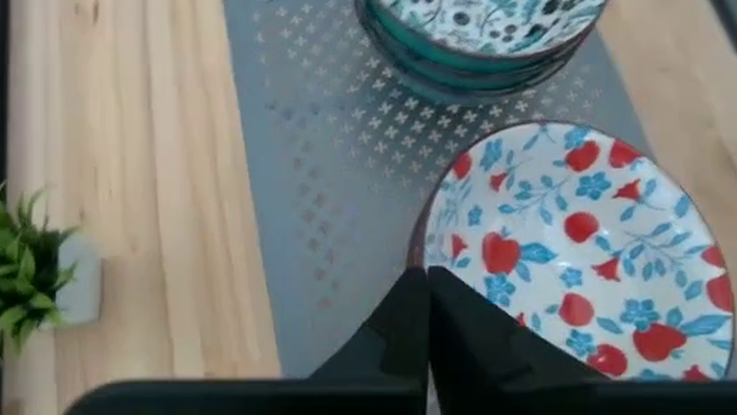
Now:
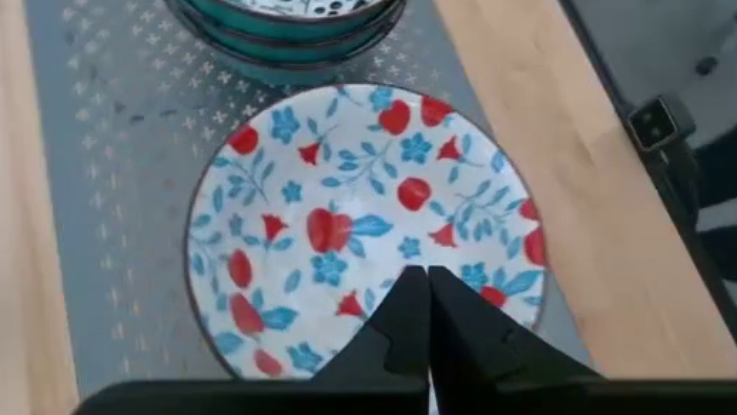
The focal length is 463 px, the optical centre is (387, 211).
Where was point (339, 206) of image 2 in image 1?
[510, 231]
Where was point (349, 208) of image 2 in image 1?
[519, 235]
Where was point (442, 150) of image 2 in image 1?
[621, 190]
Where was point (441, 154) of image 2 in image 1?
[618, 194]
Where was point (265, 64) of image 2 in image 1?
[450, 95]
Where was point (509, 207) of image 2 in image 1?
[690, 251]
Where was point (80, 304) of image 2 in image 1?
[277, 295]
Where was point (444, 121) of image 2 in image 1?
[631, 164]
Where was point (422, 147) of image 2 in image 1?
[600, 185]
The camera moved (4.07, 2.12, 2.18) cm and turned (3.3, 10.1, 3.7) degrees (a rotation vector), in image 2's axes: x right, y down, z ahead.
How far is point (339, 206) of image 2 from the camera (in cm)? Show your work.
In image 1: (510, 231)
Lens distortion: small
With the camera's turn undone = (510, 231) rotated by (-3.3, -10.1, -3.7) degrees = (428, 252)
Parallax in x = 428 − 339 = 89 px
Pixels from centre = 428 − 387 = 41 px
Depth = (focal length × move right − pixels from centre × move ahead) / parallax = (463 × 4.07 − 41 × 2.18) / 89 = (1884.41 − 89.38) / 89 = 1795.03 / 89 = 20.2 cm
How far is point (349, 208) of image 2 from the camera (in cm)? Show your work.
In image 1: (519, 235)
Lens distortion: small
With the camera's turn undone = (519, 235) rotated by (-3.3, -10.1, -3.7) degrees = (437, 255)
Parallax in x = 437 − 349 = 88 px
Pixels from centre = 437 − 387 = 50 px
Depth = (focal length × move right − pixels from centre × move ahead) / parallax = (463 × 4.07 − 50 × 2.18) / 88 = (1884.41 − 109) / 88 = 1775.41 / 88 = 20.2 cm
